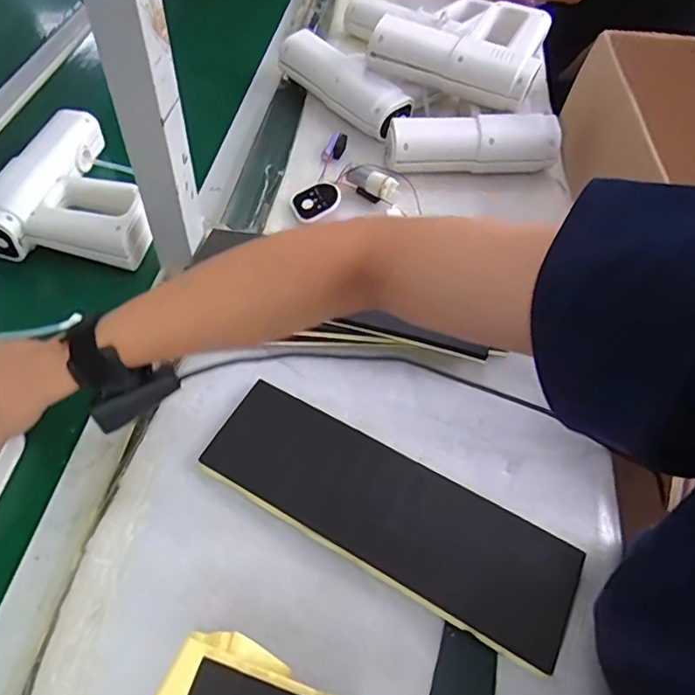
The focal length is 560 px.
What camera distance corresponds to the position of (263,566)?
412 millimetres

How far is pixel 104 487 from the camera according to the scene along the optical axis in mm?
454

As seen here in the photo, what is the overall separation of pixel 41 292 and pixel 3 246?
9.1 cm

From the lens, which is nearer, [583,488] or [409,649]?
[409,649]

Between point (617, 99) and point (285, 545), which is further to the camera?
point (617, 99)

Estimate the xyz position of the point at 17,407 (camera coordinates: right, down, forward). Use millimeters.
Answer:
(-241, 43, 399)

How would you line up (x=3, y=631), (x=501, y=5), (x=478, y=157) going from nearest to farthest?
(x=3, y=631), (x=478, y=157), (x=501, y=5)

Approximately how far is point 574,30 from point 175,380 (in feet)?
3.075

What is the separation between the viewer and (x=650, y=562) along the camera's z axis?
0.313 metres

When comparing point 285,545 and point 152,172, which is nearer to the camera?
point 285,545

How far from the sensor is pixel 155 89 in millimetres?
409

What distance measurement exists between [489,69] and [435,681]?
655 mm

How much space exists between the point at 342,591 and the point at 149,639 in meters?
0.136

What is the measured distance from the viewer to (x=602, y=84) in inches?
32.26

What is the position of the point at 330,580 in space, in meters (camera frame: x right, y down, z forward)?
(-0.013, 0.169, 0.421)

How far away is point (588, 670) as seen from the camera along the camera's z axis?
401 millimetres

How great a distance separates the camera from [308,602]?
1.352ft

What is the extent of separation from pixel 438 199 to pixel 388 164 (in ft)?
0.259

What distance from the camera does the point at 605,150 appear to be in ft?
3.052

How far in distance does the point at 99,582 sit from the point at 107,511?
0.179 ft

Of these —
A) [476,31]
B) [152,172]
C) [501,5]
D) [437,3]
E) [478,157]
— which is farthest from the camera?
[437,3]

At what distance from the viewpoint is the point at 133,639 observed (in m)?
0.384

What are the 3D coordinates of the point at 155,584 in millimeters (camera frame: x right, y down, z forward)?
(-136, 165, 396)
